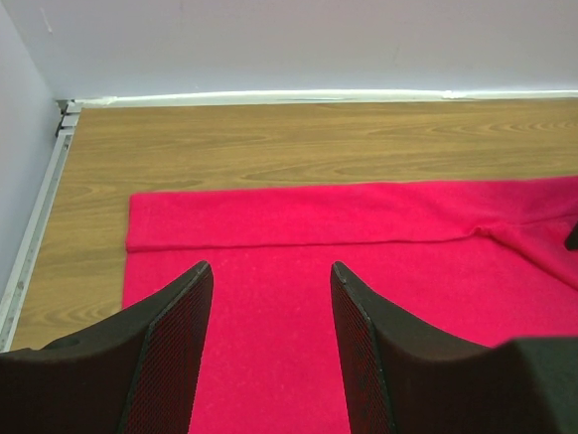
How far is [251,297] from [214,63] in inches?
13.91

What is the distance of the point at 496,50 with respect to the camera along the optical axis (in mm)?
593

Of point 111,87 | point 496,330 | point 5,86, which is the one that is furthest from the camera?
point 111,87

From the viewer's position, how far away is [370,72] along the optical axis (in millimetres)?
602

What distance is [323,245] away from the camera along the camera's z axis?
44.6cm

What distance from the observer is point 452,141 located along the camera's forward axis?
0.565m

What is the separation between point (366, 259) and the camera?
1.439 ft

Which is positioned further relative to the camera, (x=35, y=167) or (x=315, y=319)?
(x=35, y=167)

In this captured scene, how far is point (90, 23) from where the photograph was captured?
0.503 metres

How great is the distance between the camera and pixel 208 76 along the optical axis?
580 millimetres

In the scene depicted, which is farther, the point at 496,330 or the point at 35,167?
the point at 35,167

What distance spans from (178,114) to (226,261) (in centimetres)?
25.8

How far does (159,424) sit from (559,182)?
59.6cm

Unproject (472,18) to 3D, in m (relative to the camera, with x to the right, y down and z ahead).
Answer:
(0.258, -0.280, 0.548)

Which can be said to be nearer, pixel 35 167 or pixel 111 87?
pixel 35 167

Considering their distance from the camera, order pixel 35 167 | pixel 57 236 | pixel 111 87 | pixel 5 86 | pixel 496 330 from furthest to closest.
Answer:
1. pixel 111 87
2. pixel 35 167
3. pixel 5 86
4. pixel 57 236
5. pixel 496 330

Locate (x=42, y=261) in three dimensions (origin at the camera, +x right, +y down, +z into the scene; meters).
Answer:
(-0.268, 0.048, 0.415)

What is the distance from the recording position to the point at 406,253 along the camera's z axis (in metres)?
0.446

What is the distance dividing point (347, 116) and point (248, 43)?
0.575 feet

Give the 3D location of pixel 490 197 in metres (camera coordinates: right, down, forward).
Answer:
(0.259, -0.025, 0.500)

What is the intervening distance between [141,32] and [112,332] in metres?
0.539

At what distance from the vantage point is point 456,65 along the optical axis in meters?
0.607

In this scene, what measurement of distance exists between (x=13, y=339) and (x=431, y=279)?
43.1cm
